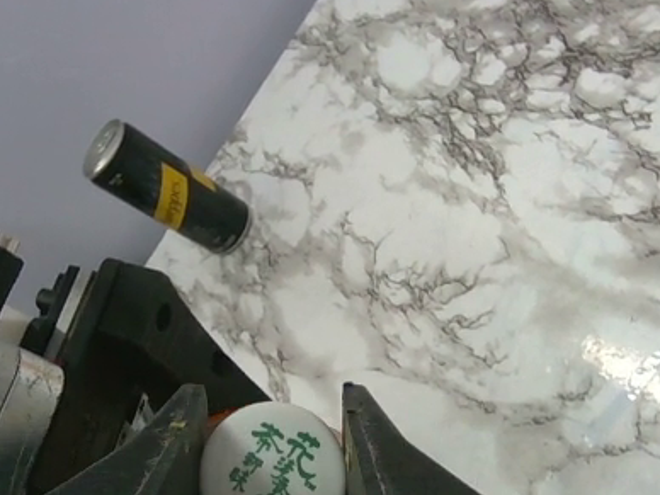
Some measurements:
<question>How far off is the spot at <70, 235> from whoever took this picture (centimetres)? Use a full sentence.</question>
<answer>From the viewpoint of this photo, the spot at <70, 235> is 70.9 centimetres away.</answer>
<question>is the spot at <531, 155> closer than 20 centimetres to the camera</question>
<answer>no</answer>
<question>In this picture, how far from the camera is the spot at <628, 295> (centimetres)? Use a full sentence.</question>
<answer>In camera coordinates, the spot at <628, 295> has a depth of 34.7 centimetres.</answer>
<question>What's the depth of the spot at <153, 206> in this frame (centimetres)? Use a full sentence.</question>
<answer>The spot at <153, 206> lies at roughly 55.7 centimetres from the camera.</answer>
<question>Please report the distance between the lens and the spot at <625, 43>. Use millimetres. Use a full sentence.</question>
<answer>Measured from the camera, the spot at <625, 43> is 424 millimetres away.</answer>
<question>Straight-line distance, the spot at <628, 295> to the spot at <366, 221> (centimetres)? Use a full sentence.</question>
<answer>The 3D distance between the spot at <628, 295> and the spot at <366, 221> comes to 21.1 centimetres.</answer>
